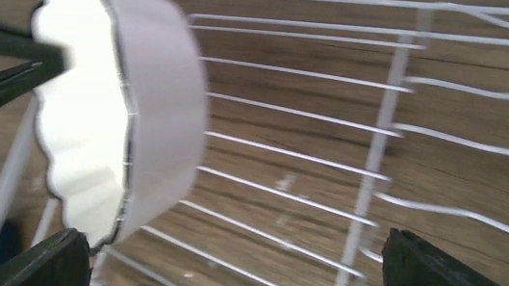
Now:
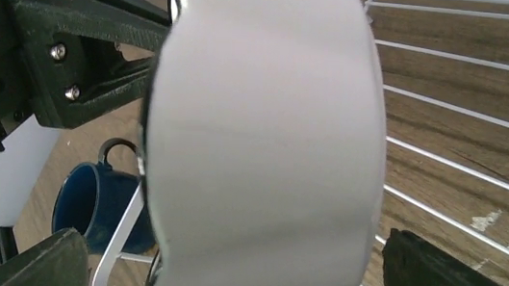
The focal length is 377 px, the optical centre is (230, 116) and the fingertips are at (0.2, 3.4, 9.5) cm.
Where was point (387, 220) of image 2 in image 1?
[222, 199]
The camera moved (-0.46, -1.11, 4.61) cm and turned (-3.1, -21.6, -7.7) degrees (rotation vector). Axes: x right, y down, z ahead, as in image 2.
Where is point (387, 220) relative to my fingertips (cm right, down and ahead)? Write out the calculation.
In image 1: (222, 199)
Lens distortion: small
Without the rotation = (222, 199) rotated by (3.1, 21.6, 7.7) degrees = (358, 190)
Shift in y = 190 - 220 = -30 px
Pixels from centre = 190 - 116 = 74 px
Depth = (focal length * move down - pixels from centre * move ahead) / shift = (377 * (-1.11) - 74 * 4.61) / (-30) = (-418.47 - 341.14) / (-30) = -759.61 / (-30) = 25.3 cm
Right of the camera = (x - centre x) * depth / focal length = (387 - 230) * 25.3 / 377 = 10.5 cm
Down from the camera = (y - centre y) * depth / focal length = (220 - 116) * 25.3 / 377 = 7.0 cm
From the fingertips = (right, down, depth) - fingertips = (10.5, 7.0, 25.3) - (0.2, 3.4, 9.5) = (10.3, 3.6, 15.8) cm
Between the fingers? no
